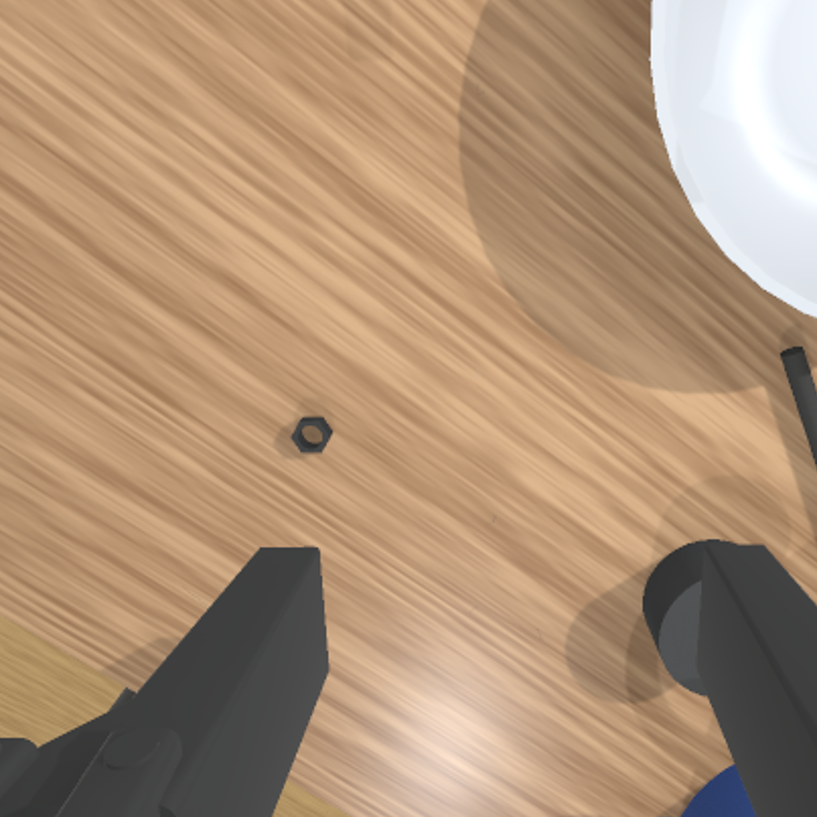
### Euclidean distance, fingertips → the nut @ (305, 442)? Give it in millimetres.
108 millimetres

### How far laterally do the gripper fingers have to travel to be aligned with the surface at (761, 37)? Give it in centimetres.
Right by 6.4 centimetres

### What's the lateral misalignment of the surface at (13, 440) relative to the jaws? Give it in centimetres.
Left by 14.2 centimetres

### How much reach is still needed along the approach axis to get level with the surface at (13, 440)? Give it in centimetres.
8.9 centimetres

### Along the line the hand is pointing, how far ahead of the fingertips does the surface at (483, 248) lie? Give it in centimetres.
9.6 centimetres

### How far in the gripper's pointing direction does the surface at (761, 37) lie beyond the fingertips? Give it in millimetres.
96 millimetres

